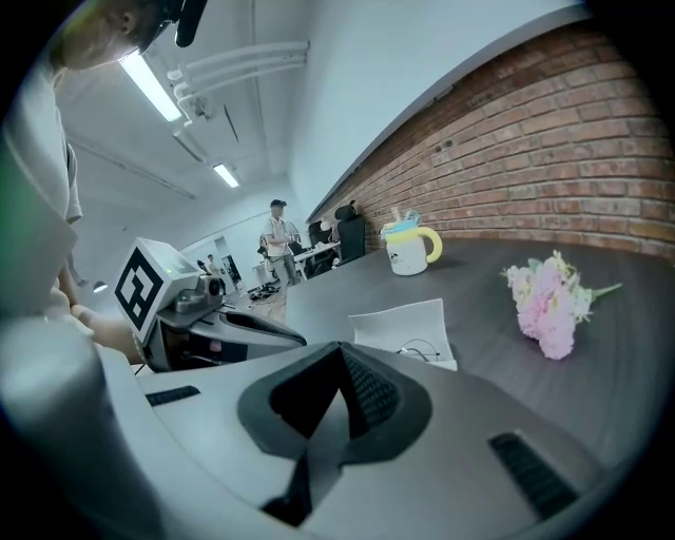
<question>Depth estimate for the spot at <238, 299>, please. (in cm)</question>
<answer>423.4</answer>
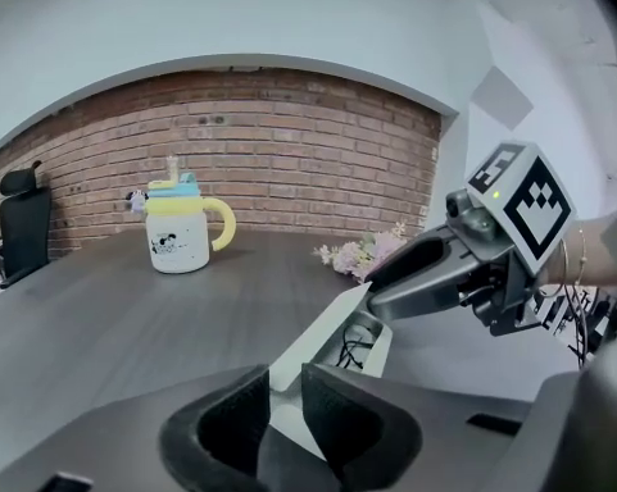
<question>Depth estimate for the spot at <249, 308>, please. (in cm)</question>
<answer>24.5</answer>
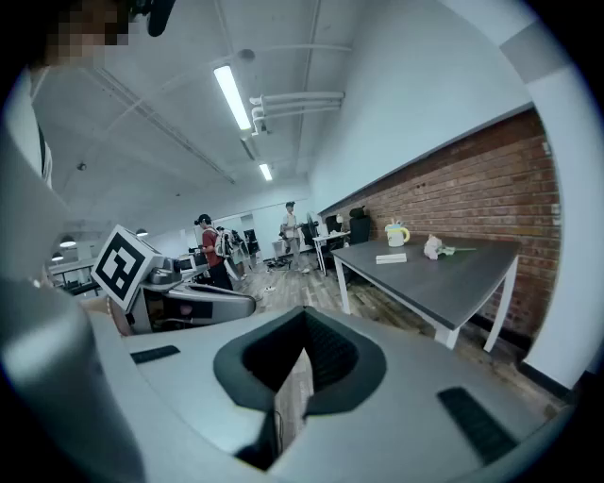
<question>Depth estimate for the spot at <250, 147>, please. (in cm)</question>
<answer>240.4</answer>
